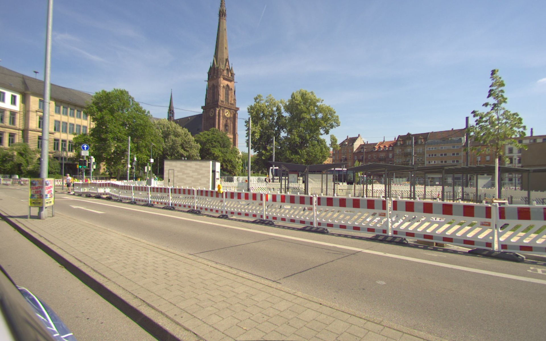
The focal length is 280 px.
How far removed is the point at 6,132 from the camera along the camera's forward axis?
59.2 m

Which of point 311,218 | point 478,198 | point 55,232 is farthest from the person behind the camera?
point 478,198

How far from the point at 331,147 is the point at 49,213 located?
57.5 m

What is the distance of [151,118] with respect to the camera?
218 ft

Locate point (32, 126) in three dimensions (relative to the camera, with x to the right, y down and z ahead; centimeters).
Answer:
(-5223, -931, 6283)

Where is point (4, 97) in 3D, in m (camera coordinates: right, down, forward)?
(-54.78, -14.51, 58.70)

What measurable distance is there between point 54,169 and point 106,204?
50.5 metres

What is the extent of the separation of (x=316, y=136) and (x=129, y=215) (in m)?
49.2

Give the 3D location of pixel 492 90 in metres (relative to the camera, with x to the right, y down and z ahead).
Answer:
(8.74, -3.01, 11.09)

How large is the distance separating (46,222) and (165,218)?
3.63m

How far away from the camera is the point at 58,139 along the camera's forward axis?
68.9 metres

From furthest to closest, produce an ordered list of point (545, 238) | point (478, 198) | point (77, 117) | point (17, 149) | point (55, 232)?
point (77, 117) → point (17, 149) → point (478, 198) → point (545, 238) → point (55, 232)

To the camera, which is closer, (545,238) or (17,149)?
(545,238)

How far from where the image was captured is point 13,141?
201ft

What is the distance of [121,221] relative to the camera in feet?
31.8

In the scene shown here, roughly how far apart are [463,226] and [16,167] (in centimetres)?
7143

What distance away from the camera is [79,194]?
24.6 metres

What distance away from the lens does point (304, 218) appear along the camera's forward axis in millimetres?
11300

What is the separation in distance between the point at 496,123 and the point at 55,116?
3285 inches

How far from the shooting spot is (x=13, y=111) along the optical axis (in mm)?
60564

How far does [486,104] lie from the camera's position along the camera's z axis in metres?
11.2

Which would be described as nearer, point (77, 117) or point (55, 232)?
point (55, 232)

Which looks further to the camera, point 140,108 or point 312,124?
point 140,108
